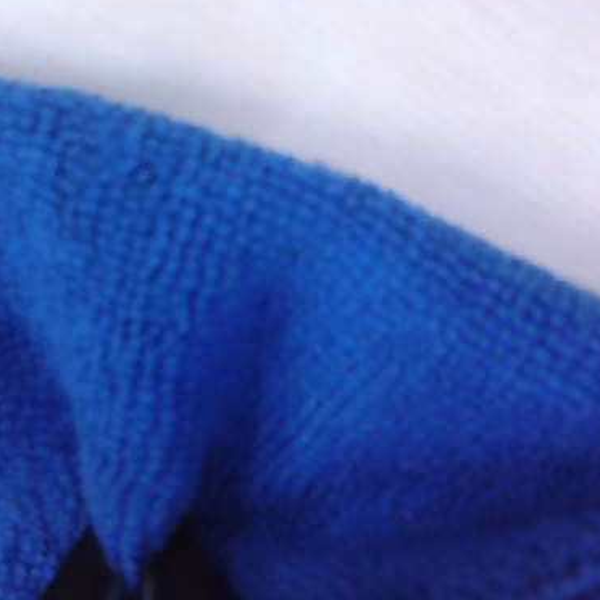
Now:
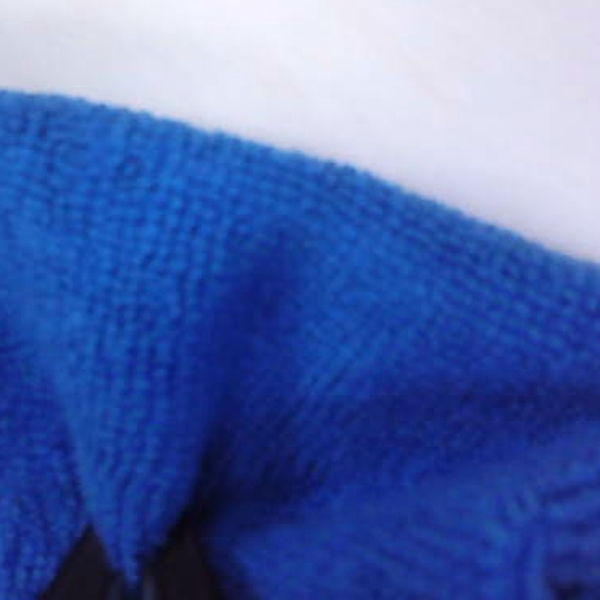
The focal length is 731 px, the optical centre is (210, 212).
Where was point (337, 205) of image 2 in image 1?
moved
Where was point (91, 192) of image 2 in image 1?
moved
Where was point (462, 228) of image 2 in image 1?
moved
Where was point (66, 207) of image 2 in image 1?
moved
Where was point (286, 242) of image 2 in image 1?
moved
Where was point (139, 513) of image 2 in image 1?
moved
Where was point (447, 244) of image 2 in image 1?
moved
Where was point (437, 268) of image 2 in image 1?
moved
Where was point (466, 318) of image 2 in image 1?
moved
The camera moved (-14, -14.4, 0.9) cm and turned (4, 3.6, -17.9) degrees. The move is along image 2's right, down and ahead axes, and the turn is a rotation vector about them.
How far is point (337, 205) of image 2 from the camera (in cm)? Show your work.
In image 1: it moved, so can't triangulate
Depth by eye: about 9.6 cm
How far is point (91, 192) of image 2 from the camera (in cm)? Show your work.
In image 1: it moved, so can't triangulate
Depth by eye: about 8.9 cm
